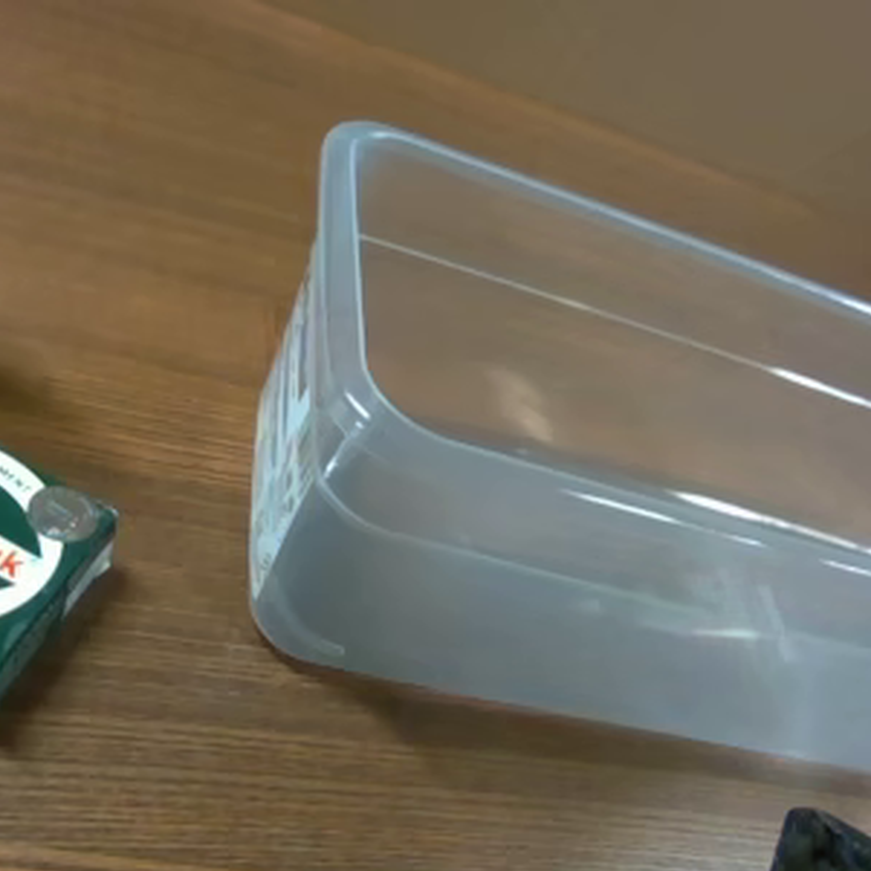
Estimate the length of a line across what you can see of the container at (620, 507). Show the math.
Physical size ≈ 15.3 cm
Edges: (706, 740), (819, 288)
Apparent size = √((819 - 706)² + (740 - 288)²) = 466 px
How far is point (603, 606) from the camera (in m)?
0.236
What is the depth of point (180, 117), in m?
0.431
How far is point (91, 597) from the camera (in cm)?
25.6
